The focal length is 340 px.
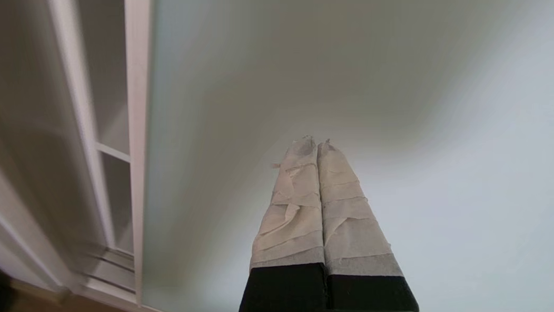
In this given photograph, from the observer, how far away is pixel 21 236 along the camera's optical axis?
406 mm

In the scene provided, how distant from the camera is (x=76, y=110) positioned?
377mm

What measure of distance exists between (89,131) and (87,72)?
99 mm

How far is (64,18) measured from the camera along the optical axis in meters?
0.27

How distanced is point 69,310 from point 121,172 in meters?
0.49

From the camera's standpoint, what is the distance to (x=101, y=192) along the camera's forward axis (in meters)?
0.54

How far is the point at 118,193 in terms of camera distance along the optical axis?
0.60 meters

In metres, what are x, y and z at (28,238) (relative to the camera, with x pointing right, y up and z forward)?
(-0.304, -0.101, 0.415)

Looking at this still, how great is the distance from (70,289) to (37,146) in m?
0.58

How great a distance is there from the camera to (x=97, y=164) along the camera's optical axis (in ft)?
1.51

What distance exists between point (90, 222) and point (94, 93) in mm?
327

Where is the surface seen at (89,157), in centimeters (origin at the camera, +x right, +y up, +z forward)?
(-24.6, -0.3, 45.0)

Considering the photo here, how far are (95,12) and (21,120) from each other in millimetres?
112

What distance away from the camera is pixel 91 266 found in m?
0.75

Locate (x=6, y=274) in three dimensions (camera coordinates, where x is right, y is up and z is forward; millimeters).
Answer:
(-560, -244, 700)

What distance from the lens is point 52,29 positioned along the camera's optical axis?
27.8 cm

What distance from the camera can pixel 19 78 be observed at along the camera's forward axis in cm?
26.9
